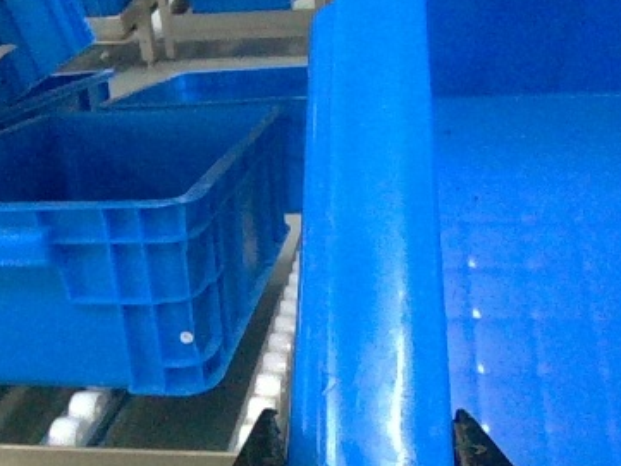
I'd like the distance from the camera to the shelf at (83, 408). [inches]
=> 20.9 inches
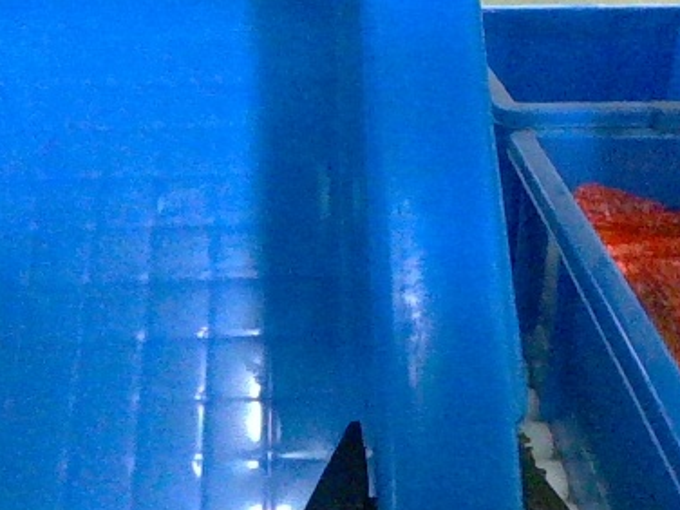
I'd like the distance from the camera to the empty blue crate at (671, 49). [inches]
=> 36.3 inches
